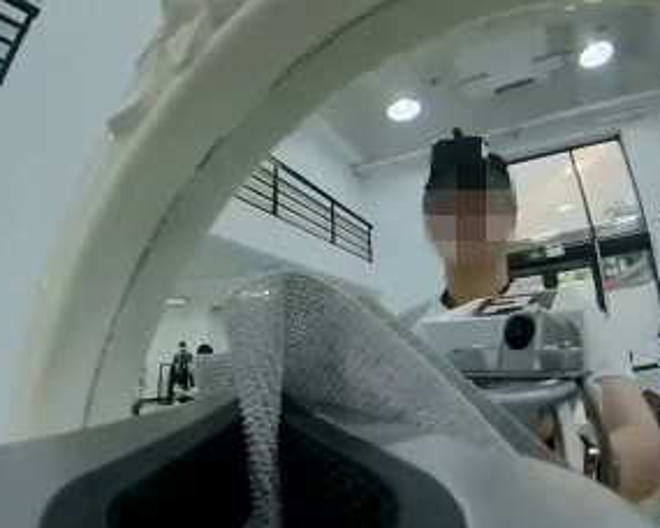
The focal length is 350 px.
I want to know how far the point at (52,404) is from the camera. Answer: Somewhere near 14.9 cm.
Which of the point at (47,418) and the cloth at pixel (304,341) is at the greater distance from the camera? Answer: I think the point at (47,418).
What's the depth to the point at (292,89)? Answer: Its depth is about 14.1 cm.
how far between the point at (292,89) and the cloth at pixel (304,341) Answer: It's about 10.7 cm.
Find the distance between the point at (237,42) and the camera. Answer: 11.8 cm or so.
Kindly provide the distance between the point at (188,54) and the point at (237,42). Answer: ~2.1 cm
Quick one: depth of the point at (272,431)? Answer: That's 9.7 cm.
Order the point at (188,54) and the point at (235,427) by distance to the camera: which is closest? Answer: The point at (235,427) is closer to the camera.
